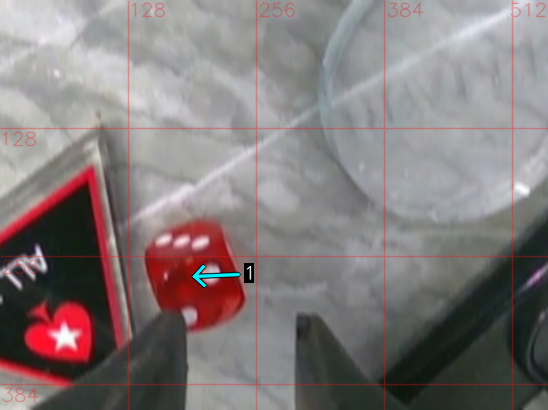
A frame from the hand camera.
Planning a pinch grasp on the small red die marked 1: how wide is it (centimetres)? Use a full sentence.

Measured across, the small red die marked 1 comes to 1.9 cm.

